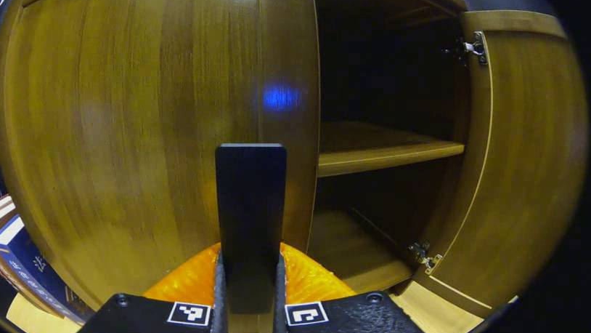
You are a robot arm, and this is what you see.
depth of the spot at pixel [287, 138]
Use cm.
13.7
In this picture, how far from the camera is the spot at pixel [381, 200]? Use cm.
47.8
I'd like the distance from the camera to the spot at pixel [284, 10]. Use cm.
10.8
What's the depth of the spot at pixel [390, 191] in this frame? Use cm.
44.3
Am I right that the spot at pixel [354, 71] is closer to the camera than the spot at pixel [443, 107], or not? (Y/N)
N
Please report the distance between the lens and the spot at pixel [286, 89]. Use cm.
12.6
